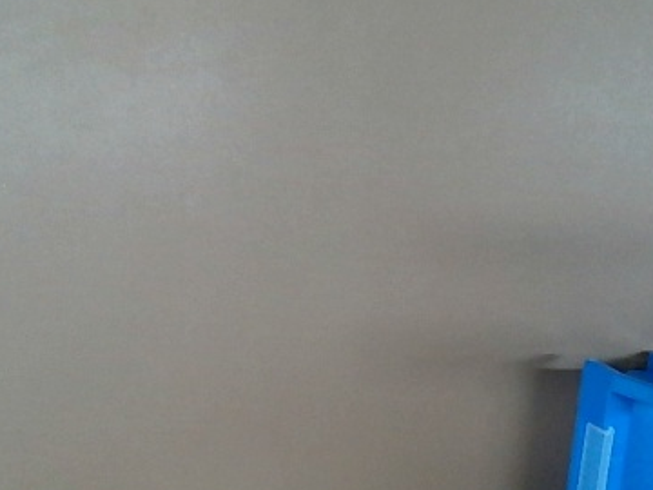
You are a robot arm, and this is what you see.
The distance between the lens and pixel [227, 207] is 23.4 inches.
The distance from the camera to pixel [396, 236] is 23.6 inches.
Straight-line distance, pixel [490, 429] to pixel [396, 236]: 7.5 inches.
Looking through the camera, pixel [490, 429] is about 24.3 inches away.
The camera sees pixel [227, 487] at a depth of 24.6 inches.
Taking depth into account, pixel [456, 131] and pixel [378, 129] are 2.5 inches apart.
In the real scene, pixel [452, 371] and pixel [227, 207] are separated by 9.5 inches, point to point.
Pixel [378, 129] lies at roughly 23.2 inches from the camera.
